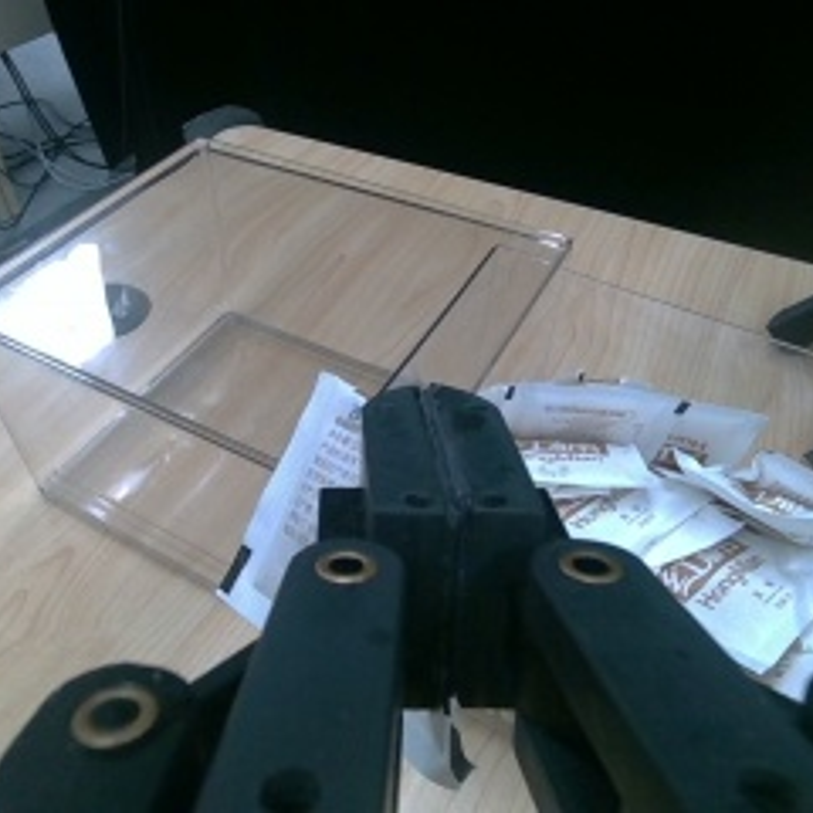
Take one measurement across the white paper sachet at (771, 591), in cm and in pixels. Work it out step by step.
Physical size: about 3.5 cm
Edges: (723, 543), (804, 624)
Size in pixels = sqrt((804 - 723)^2 + (624 - 543)^2) = 115 px
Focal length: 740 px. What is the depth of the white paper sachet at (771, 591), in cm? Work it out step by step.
Distance from the camera = focal length * physical size / size in pixels = 740 * 3.5 / 115 = 22.5 cm
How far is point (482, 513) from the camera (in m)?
0.079
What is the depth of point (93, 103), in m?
1.394
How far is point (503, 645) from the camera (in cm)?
8.1
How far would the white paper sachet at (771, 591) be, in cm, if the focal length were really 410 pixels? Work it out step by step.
Distance from the camera = focal length * physical size / size in pixels = 410 * 3.5 / 115 = 12.5 cm
